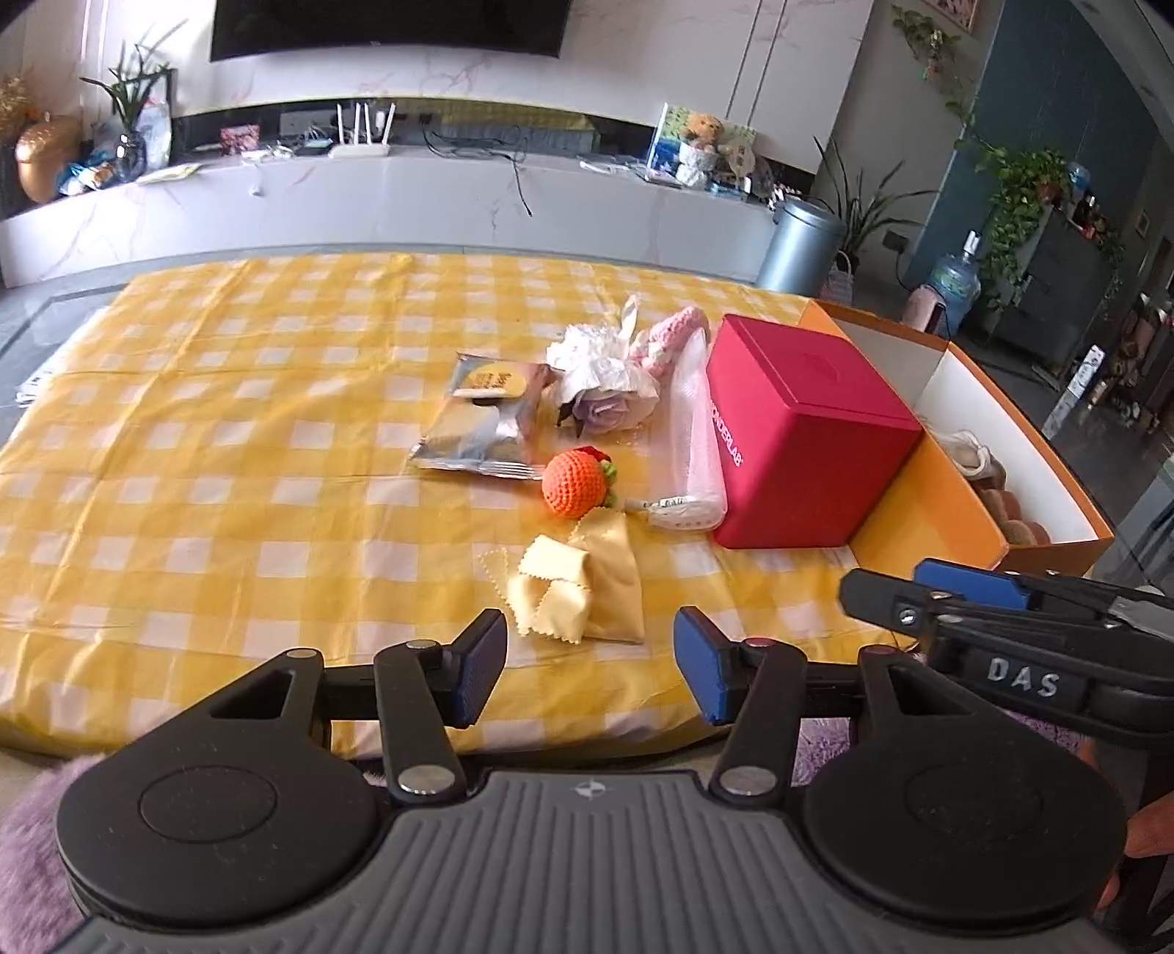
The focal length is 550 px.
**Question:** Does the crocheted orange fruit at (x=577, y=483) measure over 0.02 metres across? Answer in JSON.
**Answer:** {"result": true}

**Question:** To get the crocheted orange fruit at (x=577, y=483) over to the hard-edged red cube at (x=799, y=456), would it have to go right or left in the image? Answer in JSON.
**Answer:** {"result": "right"}

